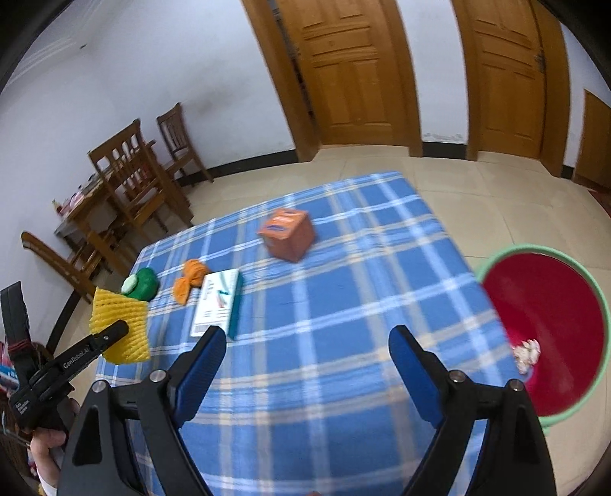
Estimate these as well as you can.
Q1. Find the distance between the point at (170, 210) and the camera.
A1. 201.5 centimeters

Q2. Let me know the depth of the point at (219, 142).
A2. 183.2 centimeters

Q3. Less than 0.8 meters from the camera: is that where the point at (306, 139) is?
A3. no

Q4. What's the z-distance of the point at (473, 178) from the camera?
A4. 114.4 centimeters

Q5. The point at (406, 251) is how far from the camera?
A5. 24.6 centimeters

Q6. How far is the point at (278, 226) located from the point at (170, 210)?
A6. 224.4 centimeters

